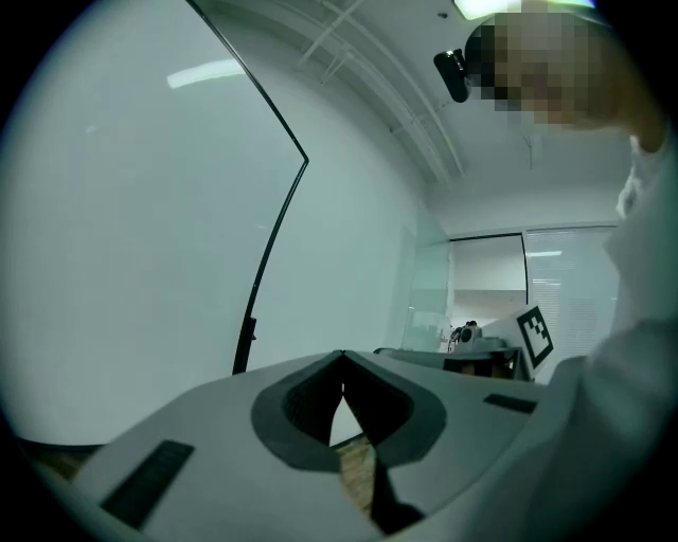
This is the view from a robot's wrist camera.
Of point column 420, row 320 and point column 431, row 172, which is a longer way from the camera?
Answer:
point column 431, row 172
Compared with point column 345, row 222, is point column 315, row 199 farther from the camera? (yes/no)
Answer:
No
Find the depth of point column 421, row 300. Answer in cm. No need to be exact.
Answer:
119
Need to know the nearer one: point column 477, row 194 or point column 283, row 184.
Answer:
point column 283, row 184
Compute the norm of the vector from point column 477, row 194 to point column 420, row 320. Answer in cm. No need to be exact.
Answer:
200
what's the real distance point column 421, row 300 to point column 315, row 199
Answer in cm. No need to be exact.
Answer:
108
